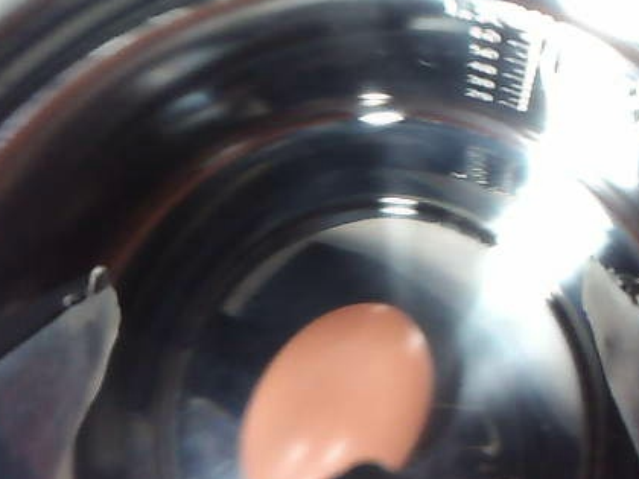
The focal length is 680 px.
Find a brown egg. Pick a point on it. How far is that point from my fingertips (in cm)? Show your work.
Where the fingertips would meet: at (356, 288), depth ~ 13.4 cm
Brown egg: at (343, 394), depth ~ 16.9 cm
Forward = object depth - fingertip depth = 16.9 - 13.4 = 3.5 cm
Right of the fingertips ~ -0.3 cm
Down from the fingertips ~ 3.3 cm
Distance = sqrt(forward**2 + right**2 + down**2) = sqrt(3.5**2 + (-0.3)**2 + 3.3**2) = 4.8 cm
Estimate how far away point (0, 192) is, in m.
0.164
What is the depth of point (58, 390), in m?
0.107
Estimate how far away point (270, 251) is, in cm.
22.8
